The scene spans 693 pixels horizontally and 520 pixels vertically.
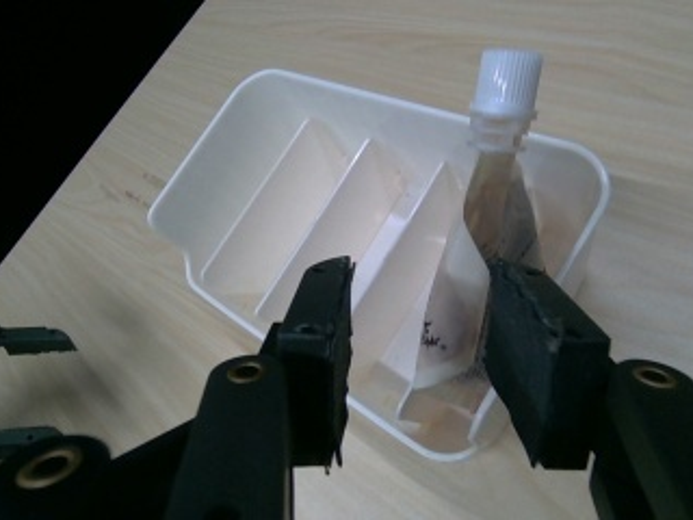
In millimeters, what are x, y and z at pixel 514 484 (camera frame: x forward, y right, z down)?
(231, 84, 112)

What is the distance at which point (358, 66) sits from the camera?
0.403 metres

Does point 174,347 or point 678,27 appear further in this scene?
point 174,347

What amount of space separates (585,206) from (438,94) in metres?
0.183

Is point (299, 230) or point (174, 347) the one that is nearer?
point (299, 230)

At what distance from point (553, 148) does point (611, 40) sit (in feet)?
0.572

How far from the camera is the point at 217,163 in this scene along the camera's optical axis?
0.310m

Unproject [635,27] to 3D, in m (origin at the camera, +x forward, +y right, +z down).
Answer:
(0.300, 0.192, -0.155)

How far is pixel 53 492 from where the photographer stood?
0.052 metres

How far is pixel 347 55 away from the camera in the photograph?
415mm

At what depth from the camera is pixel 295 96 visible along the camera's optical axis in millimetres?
304

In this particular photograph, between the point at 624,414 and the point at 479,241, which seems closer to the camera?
the point at 624,414

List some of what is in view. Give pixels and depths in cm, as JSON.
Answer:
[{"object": "tray", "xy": [243, 141], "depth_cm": 31.5}, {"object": "pouch", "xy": [484, 230], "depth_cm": 12.8}]

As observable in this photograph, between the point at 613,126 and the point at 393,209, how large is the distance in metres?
0.147

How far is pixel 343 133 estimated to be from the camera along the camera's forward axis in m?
0.310

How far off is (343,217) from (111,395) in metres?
0.242

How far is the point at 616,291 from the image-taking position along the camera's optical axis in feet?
0.798

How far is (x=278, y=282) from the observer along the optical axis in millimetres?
267
